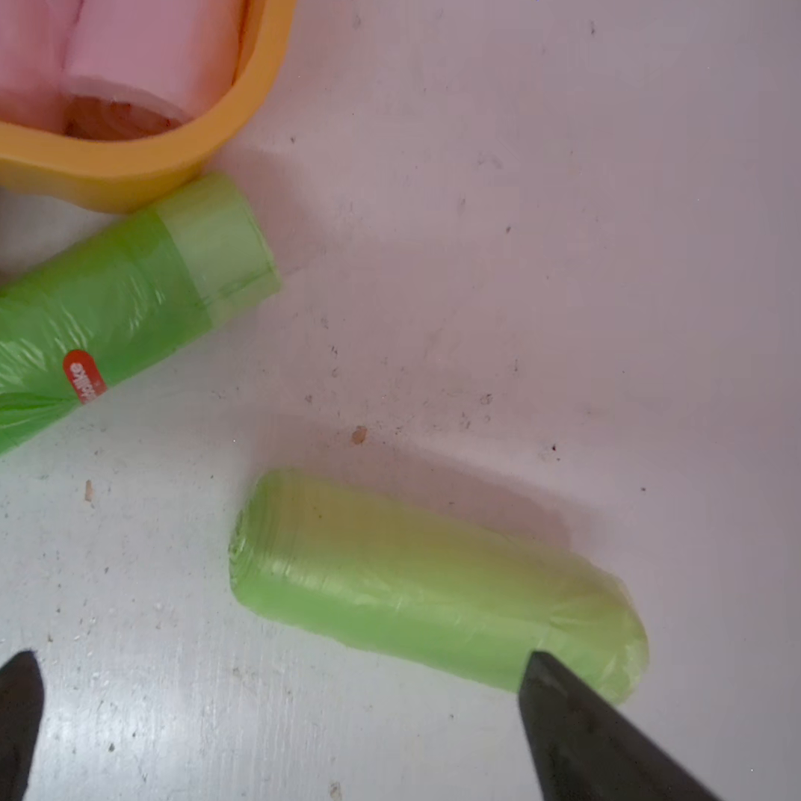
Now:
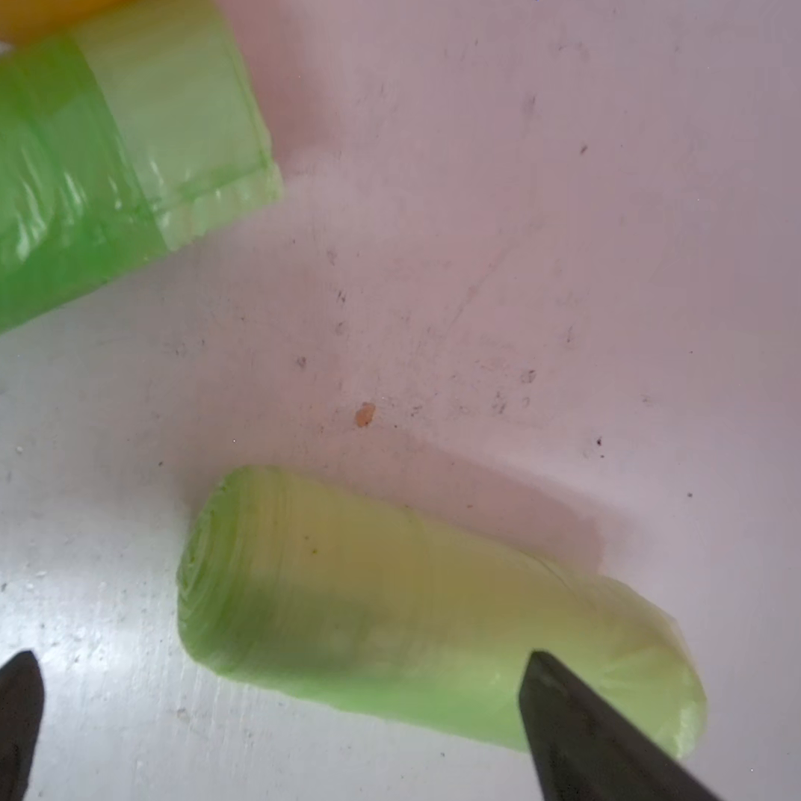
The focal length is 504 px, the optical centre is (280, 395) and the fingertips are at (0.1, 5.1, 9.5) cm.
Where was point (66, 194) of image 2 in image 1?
[154, 299]
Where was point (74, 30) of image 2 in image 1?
[154, 206]
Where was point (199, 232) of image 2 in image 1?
[232, 315]
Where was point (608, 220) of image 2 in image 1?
[535, 278]
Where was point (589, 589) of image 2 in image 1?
[540, 553]
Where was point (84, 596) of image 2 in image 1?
[162, 577]
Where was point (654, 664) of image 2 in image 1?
[597, 608]
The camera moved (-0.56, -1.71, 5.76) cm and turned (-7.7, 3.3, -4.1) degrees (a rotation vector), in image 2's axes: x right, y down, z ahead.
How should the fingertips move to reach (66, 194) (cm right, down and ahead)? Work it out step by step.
In image 1: (154, 299)
Lens distortion: small
Corrected for the turn = (154, 299) rotated by (7.7, -3.3, 4.1) degrees = (127, 214)
Disparity in x = 127 - 66 = 61 px
Pixels from centre = 127 - 280 = -153 px
Depth = (focal length × move right - pixels from centre × move ahead) / disparity = (504 × (-0.56) - (-153) × 5.76) / 61 = (-282.24 - (-881.28)) / 61 = 599.04 / 61 = 9.8 cm
Right of the camera ≈ -4.2 cm
Down from the camera ≈ -3.7 cm
From the fingertips = (right, down, depth) - fingertips = (-4.2, -3.7, 9.8) - (0.1, 5.1, 9.5) = (-4.3, -8.8, 0.3) cm
Would the fingertips close on that exact spot? no
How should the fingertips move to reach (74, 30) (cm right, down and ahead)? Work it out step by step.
In image 1: (154, 206)
Lens distortion: small
Corrected for the turn = (154, 206) rotated by (7.7, -3.3, 4.1) degrees = (131, 110)
Disparity in y = 110 - 30 = 80 px
Pixels from centre = 110 - 395 = -285 px
Depth = (focal length × move down - pixels from centre × move ahead) / disparity = (504 × (-1.71) - (-285) × 5.76) / 80 = (-861.84 - (-1641.6)) / 80 = 779.76 / 80 = 9.7 cm
Right of the camera ≈ -4.0 cm
Down from the camera ≈ -6.6 cm
From the fingertips = (right, down, depth) - fingertips = (-4.0, -6.6, 9.7) - (0.1, 5.1, 9.5) = (-4.1, -11.7, 0.2) cm
Would the fingertips close on that exact spot? no
